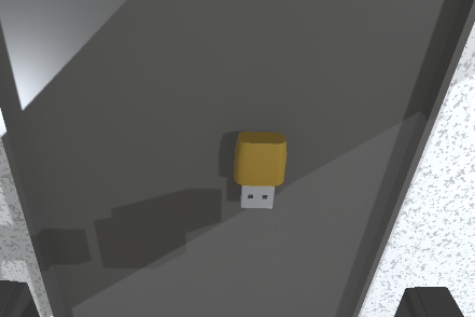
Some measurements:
The plug at <260, 166> is positioned to the gripper's right.
Centering the tool tip on the tray at <168, 112> calls for a sideways translation of 17 mm to the left.
The distance between the camera and the plug at <260, 166> comes out to 161 mm.
The spot at pixel <249, 168> sits 59 mm from the gripper's fingertips.
The axial distance from the jaws to the tray at <168, 112> is 67 mm.
The off-center distance of the spot at pixel <64, 81> from the gripper centerline is 50 mm to the left.
